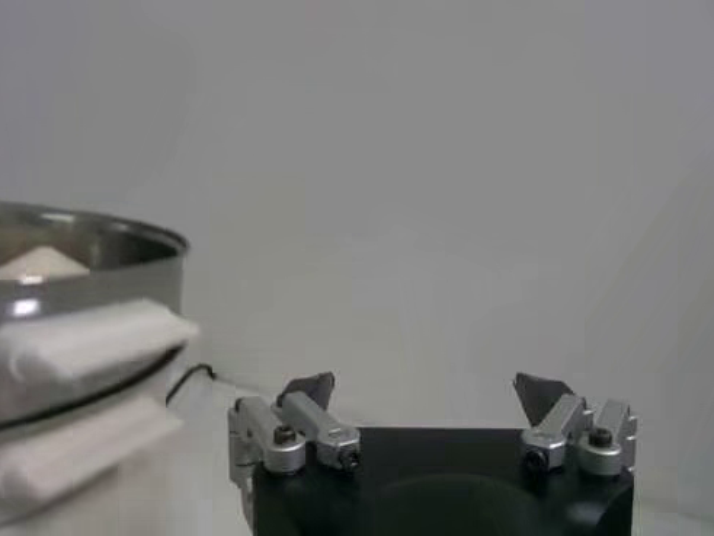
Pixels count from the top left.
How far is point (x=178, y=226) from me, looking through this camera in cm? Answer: 65 centimeters.
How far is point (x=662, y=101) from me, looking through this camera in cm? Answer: 39 centimeters.
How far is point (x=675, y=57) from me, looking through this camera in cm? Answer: 39 centimeters.
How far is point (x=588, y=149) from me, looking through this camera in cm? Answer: 42 centimeters.
